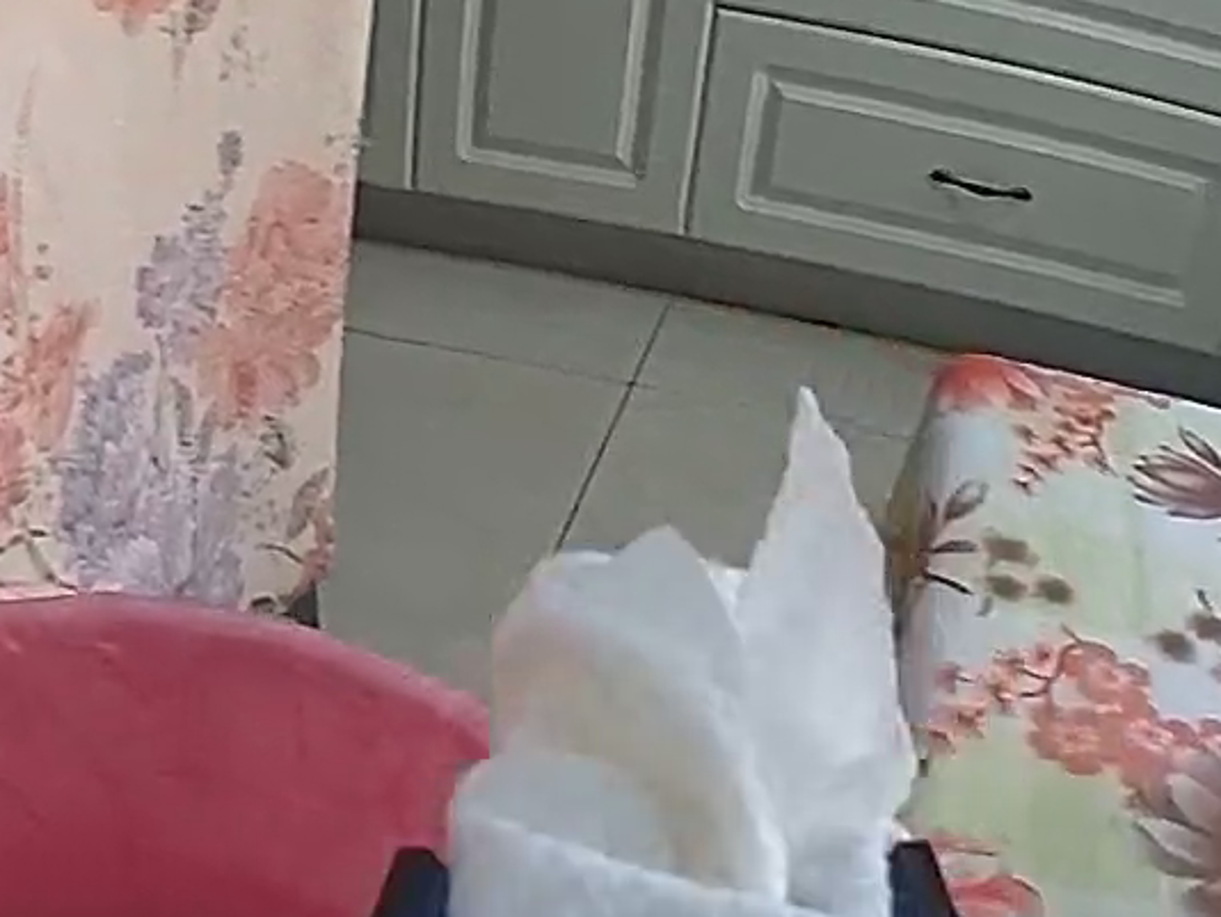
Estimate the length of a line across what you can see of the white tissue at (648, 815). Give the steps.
Physical span: about 3.7 cm
Edge pixels: (460, 788), (886, 850)
Apparent span = sqrt((886 - 460)^2 + (850 - 788)^2) = 430 px
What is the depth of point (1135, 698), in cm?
40.9
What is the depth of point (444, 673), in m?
1.268
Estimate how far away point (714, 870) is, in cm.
11.3
